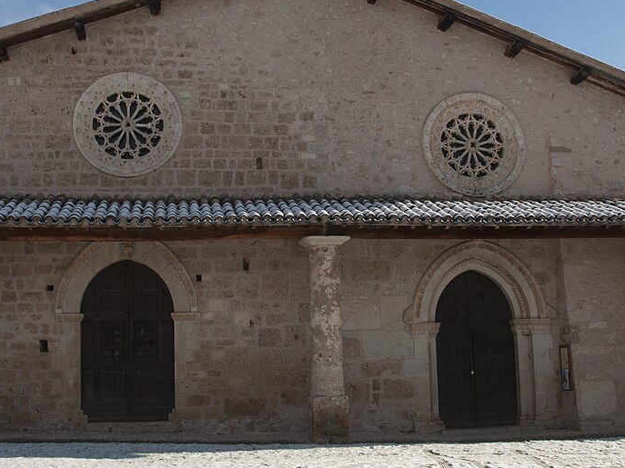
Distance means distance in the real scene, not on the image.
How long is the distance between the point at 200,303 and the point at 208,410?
1470mm

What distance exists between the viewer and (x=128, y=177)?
439 inches

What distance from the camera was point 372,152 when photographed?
38.6 feet

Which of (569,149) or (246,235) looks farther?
(569,149)

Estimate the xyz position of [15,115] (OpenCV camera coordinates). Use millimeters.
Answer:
(-4199, -1670, 10954)

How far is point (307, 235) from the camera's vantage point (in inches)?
408

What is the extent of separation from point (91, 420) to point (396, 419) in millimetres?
4243

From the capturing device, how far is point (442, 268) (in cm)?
1164

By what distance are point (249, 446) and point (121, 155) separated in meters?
4.50

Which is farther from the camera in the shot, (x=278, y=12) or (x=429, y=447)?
(x=278, y=12)

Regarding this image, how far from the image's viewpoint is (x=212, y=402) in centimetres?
1090

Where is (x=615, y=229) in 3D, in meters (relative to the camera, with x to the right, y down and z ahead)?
(4.22, -0.07, 11.14)

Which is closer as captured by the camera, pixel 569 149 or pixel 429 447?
pixel 429 447

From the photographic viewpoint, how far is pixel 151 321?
11.1m

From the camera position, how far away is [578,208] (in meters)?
11.2

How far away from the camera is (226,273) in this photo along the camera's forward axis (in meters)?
11.2

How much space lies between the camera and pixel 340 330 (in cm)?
1058

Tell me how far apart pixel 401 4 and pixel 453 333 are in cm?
510

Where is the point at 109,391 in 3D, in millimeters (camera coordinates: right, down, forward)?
(-2807, 2176, 10838)

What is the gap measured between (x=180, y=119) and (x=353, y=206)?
286 centimetres

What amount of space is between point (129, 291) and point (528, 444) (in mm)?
5664
